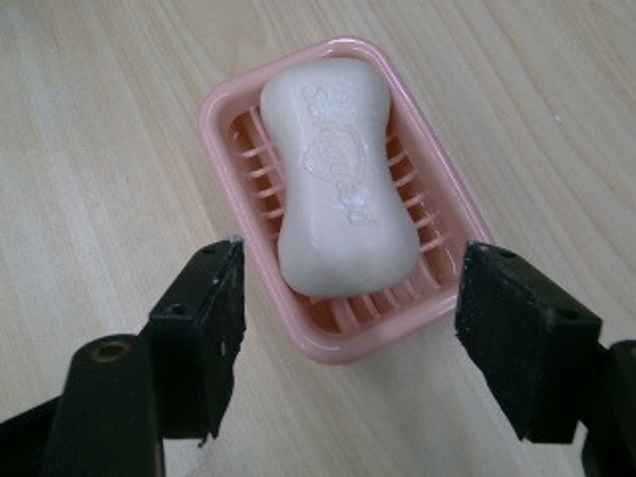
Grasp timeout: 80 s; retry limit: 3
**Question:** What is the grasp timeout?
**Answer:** 80 s

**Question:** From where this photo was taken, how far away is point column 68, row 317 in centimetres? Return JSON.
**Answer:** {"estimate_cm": 18.7}

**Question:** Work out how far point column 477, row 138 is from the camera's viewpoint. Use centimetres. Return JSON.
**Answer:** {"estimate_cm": 20.8}

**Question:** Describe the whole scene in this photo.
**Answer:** A white bar of soap with curved-in sides and raised lettering rests in a pink slatted dish. The dish sits on a pale surface with a wood-grain pattern. Two black gripper fingers reach in from the lower left and lower right.

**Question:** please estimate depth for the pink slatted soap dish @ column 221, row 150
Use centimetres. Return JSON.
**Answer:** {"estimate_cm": 17.1}

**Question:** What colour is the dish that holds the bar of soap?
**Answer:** Pink

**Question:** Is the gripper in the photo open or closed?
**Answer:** Open

